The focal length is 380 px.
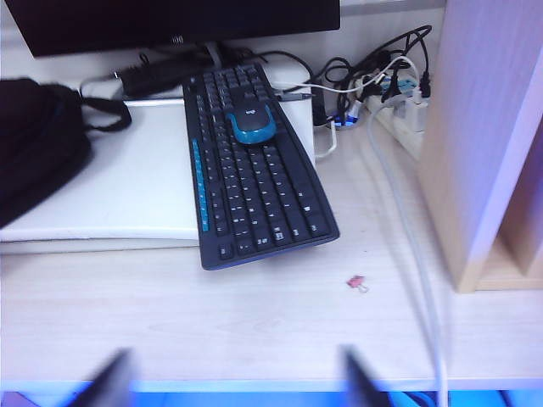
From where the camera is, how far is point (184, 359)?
0.387 metres

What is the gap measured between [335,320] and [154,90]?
0.528m

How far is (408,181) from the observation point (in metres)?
0.550

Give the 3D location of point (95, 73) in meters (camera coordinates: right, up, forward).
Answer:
(-0.369, 0.263, 0.791)

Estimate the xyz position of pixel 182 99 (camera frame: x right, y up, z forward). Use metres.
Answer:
(-0.164, 0.180, 0.678)

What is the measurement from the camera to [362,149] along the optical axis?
621 mm

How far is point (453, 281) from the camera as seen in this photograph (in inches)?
16.40

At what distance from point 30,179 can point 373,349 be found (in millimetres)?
457

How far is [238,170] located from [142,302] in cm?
19.1

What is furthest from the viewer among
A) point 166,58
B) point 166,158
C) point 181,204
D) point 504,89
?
point 166,58

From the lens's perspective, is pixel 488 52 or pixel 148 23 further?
pixel 148 23

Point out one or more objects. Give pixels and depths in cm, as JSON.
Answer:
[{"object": "small pink clip", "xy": [355, 281], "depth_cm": 42.9}]

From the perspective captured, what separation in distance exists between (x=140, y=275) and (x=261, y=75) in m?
0.388

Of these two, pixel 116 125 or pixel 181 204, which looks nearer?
pixel 181 204

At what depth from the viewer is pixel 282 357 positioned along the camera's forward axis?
0.377 metres

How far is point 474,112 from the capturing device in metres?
0.352

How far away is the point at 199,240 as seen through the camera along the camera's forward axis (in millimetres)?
405

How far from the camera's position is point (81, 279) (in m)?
0.477
